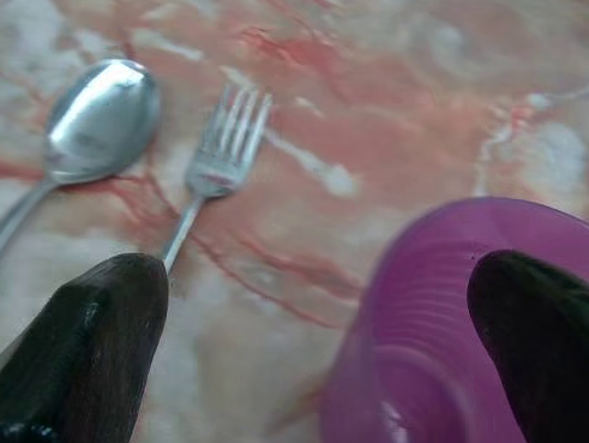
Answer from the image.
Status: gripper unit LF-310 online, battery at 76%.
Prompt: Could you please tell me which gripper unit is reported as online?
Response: LF-310

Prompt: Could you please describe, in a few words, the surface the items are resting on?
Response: A pinkish, marble-patterned surface

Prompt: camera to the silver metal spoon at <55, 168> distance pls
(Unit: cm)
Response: 18.4

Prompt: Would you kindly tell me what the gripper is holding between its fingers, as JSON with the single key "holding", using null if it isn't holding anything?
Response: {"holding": null}

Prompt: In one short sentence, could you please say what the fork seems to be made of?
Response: The fork seems to be made of shiny metal.

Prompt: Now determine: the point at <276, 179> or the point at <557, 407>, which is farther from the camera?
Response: point at <276, 179>

